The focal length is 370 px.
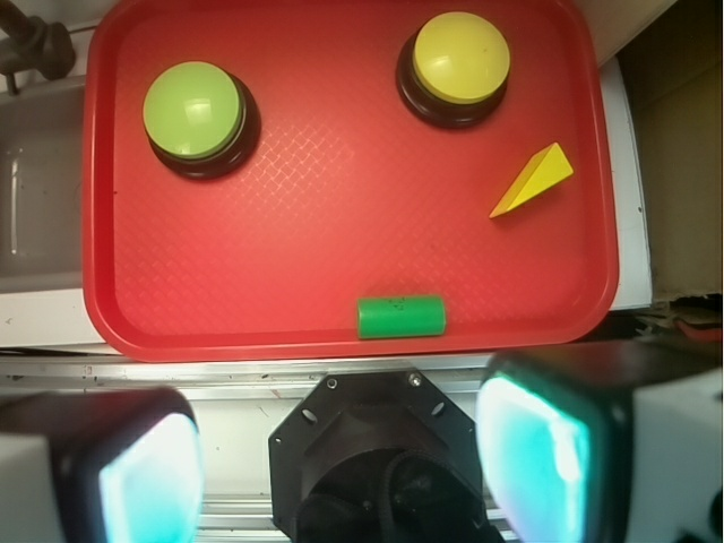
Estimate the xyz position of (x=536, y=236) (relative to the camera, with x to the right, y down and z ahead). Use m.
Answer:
(0.154, -0.032, 0.293)

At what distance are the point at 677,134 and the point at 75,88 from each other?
497mm

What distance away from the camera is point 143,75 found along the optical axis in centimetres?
28.9

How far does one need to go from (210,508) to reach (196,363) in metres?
0.117

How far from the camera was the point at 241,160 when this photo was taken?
284mm

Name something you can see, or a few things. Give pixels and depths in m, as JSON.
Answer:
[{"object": "yellow diamond-shaped block", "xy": [532, 181], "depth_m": 0.271}, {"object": "red tray", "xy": [318, 226], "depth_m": 0.289}, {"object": "yellow button", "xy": [458, 63], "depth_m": 0.264}, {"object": "green button", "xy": [196, 117], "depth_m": 0.253}, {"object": "small dark green cylinder", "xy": [401, 316], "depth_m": 0.263}]

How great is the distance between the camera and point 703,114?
0.247 m

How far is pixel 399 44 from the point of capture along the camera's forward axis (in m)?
0.296

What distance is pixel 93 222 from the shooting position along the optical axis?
0.270 m

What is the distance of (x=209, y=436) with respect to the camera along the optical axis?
28.9cm

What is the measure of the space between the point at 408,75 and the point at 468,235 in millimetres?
131

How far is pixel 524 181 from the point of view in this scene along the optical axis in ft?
0.906

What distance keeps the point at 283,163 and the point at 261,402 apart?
18.6cm

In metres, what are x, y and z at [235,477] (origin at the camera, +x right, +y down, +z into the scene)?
(-0.086, 0.159, 0.288)

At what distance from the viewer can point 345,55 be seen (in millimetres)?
294
